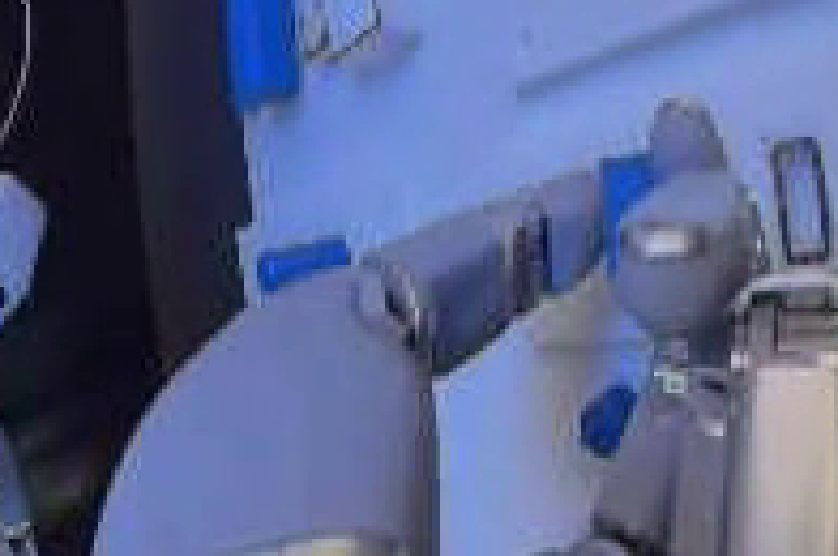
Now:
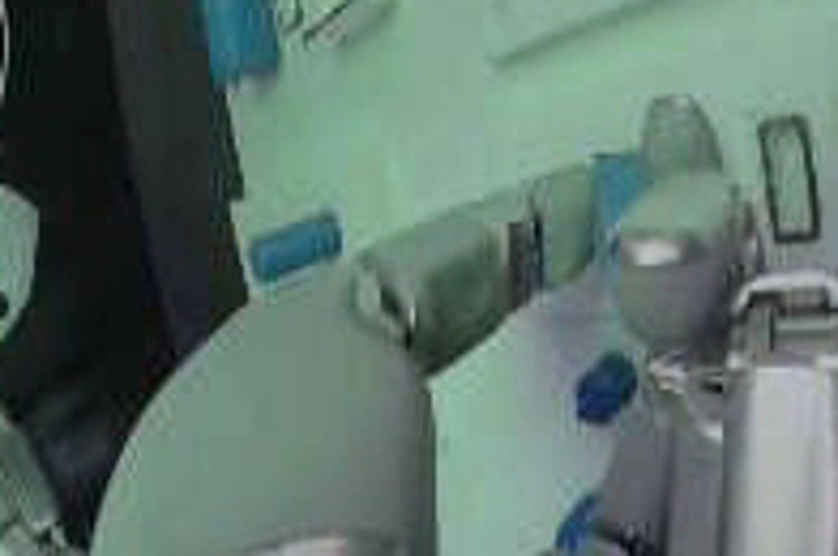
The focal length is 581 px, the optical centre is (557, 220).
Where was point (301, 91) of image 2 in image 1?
[320, 117]
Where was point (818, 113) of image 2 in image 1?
[829, 137]
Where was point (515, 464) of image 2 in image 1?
[513, 500]
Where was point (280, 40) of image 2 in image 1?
[302, 66]
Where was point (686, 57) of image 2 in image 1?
[703, 86]
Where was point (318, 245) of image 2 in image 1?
[326, 259]
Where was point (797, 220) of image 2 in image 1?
[808, 241]
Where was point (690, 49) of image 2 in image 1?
[707, 78]
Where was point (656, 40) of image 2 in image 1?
[674, 70]
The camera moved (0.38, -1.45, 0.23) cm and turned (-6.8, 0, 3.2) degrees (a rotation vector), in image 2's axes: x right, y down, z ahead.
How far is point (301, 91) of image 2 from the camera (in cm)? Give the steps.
In image 1: (320, 117)
Lens distortion: too large to triangulate
Estimated depth ≈ 24.8 cm
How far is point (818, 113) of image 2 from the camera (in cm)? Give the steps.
In image 1: (829, 137)
Lens distortion: too large to triangulate
Estimated depth ≈ 11.9 cm
